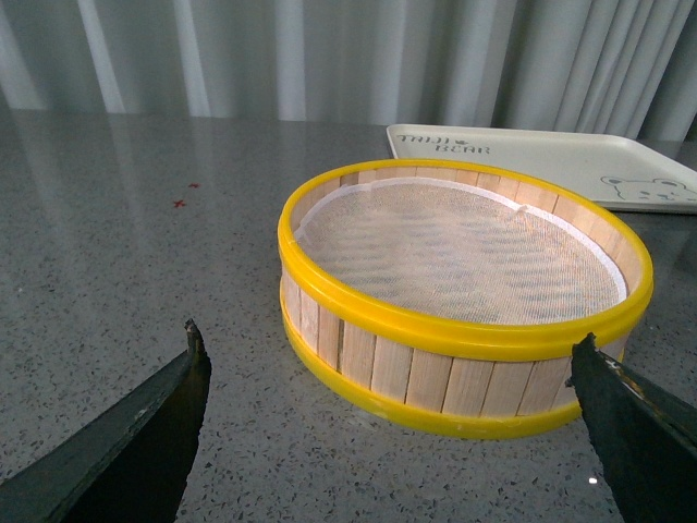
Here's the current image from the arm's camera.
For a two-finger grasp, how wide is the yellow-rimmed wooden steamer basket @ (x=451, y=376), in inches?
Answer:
6.8 in
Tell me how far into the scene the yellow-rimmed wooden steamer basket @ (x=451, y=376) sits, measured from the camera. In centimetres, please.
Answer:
19.0 cm
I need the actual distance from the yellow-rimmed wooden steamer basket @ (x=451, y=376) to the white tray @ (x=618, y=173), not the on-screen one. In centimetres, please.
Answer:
51.7 cm
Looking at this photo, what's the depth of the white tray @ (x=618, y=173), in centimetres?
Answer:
56.7 cm
